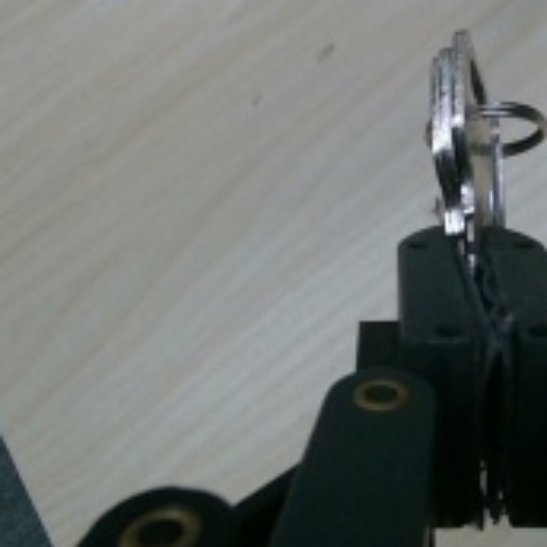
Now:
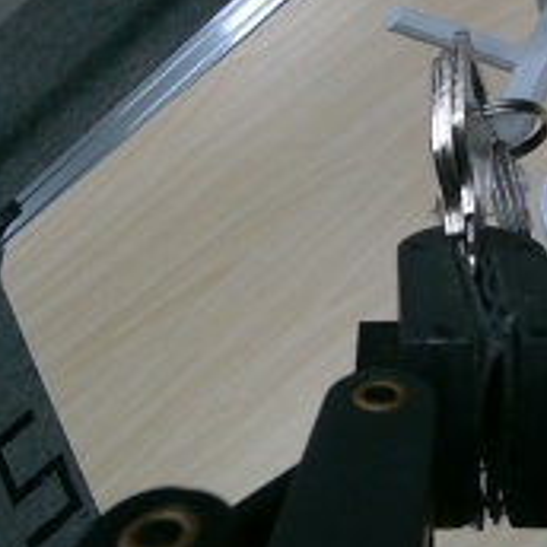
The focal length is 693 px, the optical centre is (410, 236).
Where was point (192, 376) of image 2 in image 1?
[50, 107]
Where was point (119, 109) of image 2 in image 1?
out of view
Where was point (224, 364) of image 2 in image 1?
[92, 91]
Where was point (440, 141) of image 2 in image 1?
moved
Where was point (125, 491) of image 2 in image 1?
out of view
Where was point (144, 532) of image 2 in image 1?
on the gripper
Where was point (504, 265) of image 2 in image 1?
on the gripper
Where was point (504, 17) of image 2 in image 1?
out of view
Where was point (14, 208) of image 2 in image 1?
out of view
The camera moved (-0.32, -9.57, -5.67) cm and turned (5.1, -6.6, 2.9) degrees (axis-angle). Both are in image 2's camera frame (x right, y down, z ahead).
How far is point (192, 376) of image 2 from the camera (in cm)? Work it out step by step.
Same point in image 1: (50, 107)
Lens distortion: small
With the camera's turn undone = (50, 107) rotated by (-5.1, 6.6, -2.9) degrees = (145, 190)
Parallax in y = 190 - 376 = -186 px
Pixels from centre = 190 - 236 = -46 px
Depth = (focal length * move down - pixels from centre * move ahead) / parallax = (693 * (-9.57) - (-46) * (-5.67)) / (-186) = (-6632.01 - 260.82) / (-186) = -6892.83 / (-186) = 37.1 cm
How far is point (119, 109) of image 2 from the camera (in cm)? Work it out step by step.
Same point in image 1: out of view, so can't triangulate
Estimated depth ≈ 125.2 cm
